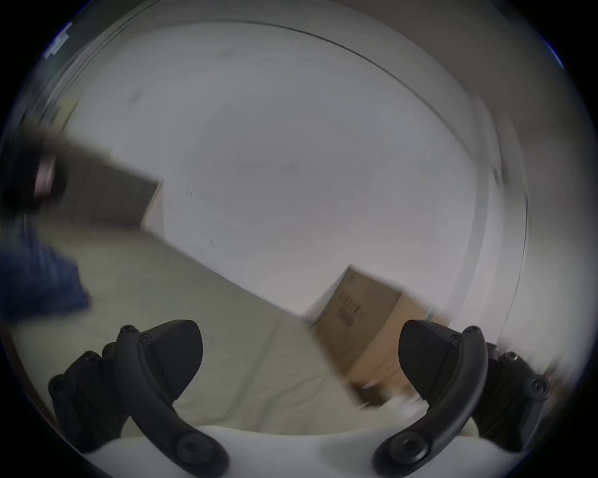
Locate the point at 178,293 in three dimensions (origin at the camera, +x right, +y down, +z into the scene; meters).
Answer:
(-0.487, 0.218, 0.587)

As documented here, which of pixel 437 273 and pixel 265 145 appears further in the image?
pixel 437 273

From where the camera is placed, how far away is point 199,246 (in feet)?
3.51

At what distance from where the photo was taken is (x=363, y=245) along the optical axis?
126.2 centimetres

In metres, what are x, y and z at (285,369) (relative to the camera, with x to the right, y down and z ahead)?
(-0.050, 0.490, 0.547)

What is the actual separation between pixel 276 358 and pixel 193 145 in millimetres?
1410

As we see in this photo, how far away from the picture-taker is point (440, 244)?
4.554ft

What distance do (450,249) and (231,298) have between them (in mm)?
2047

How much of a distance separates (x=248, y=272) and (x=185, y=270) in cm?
42.0

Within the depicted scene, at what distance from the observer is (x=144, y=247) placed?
68.5 cm

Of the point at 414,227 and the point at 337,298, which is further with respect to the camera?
the point at 414,227

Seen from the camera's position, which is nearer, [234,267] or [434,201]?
[234,267]

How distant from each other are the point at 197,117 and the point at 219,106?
192mm

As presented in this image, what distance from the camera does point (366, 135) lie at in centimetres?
121.6

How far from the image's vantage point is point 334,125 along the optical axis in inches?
46.45

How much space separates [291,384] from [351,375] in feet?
1.08

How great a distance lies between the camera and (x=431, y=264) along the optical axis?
4.537 ft

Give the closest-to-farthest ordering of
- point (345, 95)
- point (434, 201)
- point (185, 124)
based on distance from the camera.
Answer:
point (185, 124), point (345, 95), point (434, 201)

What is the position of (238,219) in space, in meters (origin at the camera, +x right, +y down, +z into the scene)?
(-0.394, -0.132, 1.113)

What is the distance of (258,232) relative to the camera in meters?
1.14

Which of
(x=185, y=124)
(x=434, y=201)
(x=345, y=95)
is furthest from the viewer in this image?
(x=434, y=201)

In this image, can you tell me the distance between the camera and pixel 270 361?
0.55 meters

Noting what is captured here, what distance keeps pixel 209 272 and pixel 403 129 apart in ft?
6.51
